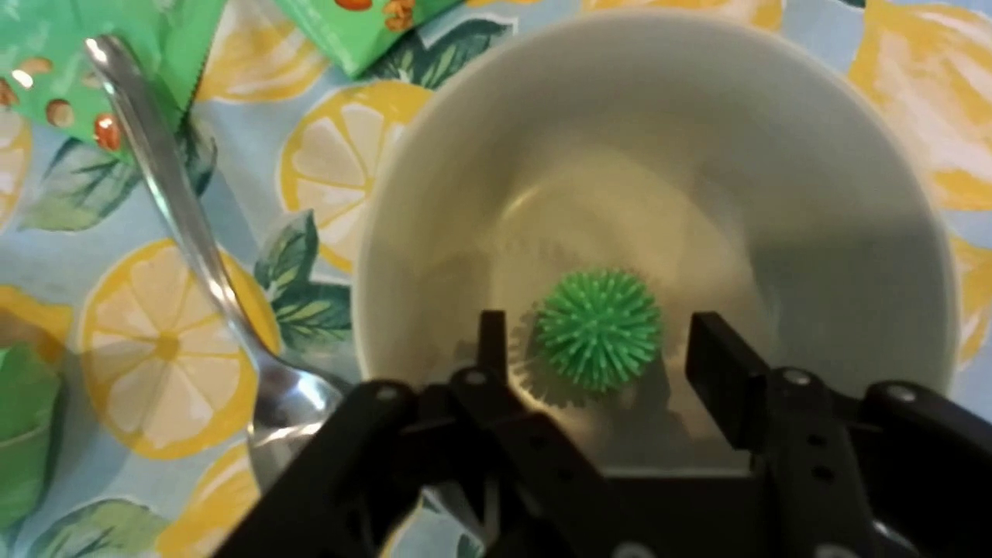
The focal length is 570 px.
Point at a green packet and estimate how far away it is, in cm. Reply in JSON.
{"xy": [49, 86], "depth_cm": 21.5}
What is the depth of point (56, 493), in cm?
20.5
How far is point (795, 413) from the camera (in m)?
0.10
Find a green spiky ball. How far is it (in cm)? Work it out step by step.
Position in the image: (597, 315)
Endpoints: (561, 375), (639, 280)
Size in pixels = sqrt((639 - 561)^2 + (375 - 280)^2) = 123 px
True size ≈ 3.9 cm
Distance = focal length * true size / size in pixels = 570 * 3.9 / 123 = 18.1 cm
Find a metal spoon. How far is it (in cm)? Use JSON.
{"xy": [297, 400], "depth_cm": 18.9}
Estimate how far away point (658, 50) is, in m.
0.16
